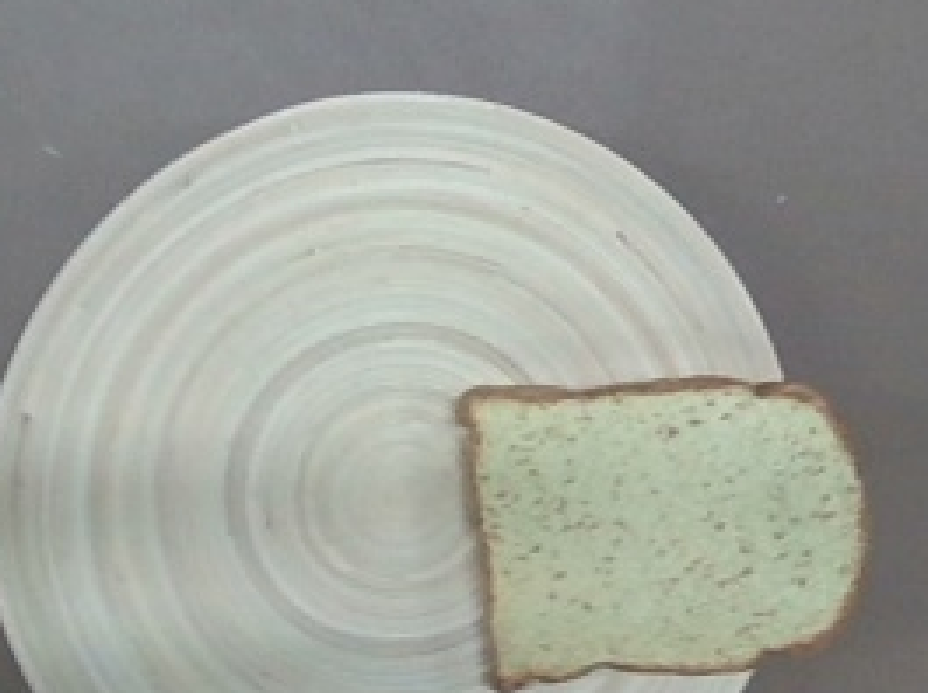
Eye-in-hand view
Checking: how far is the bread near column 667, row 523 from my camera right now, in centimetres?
49.7 centimetres.
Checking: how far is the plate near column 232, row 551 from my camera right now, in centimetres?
51.6 centimetres.
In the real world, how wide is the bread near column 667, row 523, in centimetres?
14.0 centimetres.
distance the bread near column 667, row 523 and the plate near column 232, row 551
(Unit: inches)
6.4 inches.
